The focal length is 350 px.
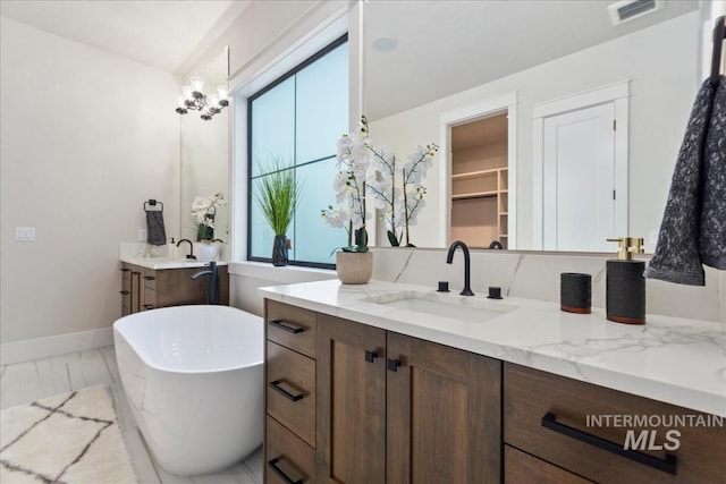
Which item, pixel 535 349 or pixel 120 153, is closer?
pixel 535 349

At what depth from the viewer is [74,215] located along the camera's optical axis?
336 centimetres

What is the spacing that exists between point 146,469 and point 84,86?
359cm

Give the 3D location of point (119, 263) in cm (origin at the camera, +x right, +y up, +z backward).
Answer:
(-256, -23, -364)

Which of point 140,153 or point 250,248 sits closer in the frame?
point 250,248

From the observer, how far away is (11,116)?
303 cm

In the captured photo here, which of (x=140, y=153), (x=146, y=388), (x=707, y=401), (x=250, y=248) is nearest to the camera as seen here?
(x=707, y=401)

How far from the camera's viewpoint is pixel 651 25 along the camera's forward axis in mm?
992

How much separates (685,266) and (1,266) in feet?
14.6

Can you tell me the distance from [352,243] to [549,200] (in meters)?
1.03

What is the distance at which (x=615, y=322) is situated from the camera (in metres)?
0.84

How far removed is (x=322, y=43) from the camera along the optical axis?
2277 mm

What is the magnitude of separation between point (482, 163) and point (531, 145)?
19 centimetres

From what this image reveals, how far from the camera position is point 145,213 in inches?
148

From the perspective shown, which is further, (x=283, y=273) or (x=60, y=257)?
(x=60, y=257)

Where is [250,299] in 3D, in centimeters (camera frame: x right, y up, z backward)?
(-91, -47, -280)

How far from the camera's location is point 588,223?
108cm

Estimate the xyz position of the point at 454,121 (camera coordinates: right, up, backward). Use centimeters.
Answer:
(38, 50, -143)

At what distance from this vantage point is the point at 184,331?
2.60 metres

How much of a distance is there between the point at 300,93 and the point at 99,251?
105 inches

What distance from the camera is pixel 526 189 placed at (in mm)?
1215

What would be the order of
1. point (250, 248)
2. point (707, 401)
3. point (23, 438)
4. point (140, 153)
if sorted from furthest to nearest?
1. point (140, 153)
2. point (250, 248)
3. point (23, 438)
4. point (707, 401)

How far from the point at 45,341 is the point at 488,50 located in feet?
13.9
